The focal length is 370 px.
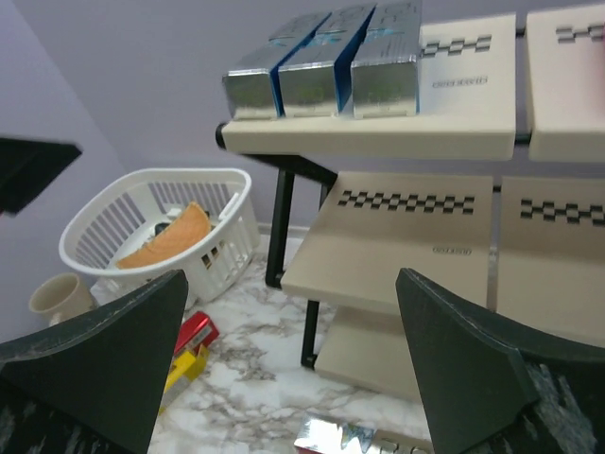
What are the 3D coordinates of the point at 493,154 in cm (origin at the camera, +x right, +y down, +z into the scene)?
(12.6, -5.0, 24.6)

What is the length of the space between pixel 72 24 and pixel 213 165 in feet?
1.265

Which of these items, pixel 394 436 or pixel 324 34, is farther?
pixel 394 436

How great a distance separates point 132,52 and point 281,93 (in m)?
0.588

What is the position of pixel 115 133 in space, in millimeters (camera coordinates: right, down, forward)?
(-470, -236, 915)

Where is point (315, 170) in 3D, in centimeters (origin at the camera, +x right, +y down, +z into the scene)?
(1.4, -8.2, 52.3)

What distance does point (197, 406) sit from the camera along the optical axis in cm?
60.6

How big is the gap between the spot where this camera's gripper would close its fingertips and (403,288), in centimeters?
4.4

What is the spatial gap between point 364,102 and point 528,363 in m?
0.244

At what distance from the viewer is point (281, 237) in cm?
47.4

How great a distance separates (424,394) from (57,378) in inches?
3.96

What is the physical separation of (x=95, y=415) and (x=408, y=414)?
531 millimetres

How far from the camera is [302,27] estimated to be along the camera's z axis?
14.60 inches

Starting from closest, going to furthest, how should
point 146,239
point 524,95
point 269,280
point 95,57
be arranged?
point 524,95
point 269,280
point 95,57
point 146,239

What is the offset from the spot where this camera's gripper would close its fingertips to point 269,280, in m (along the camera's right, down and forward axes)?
(-0.038, 0.045, 0.317)

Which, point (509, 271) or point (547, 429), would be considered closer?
point (547, 429)

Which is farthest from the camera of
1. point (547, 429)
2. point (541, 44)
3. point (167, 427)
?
point (167, 427)

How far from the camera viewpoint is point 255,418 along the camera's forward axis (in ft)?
1.872

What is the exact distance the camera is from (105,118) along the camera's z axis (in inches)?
34.99

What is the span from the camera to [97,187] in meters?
0.925

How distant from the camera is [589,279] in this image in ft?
1.206

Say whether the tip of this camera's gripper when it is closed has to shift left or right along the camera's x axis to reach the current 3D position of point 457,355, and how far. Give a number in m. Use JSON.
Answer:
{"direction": "right", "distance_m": 0.044}

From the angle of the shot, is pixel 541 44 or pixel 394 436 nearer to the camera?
pixel 541 44

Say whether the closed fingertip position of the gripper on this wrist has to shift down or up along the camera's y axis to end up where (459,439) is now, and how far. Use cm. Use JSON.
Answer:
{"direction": "down", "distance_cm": 3.2}

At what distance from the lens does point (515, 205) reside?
0.466 metres

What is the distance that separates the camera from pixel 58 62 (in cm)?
81.5

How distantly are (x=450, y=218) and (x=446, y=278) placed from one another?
0.103 meters
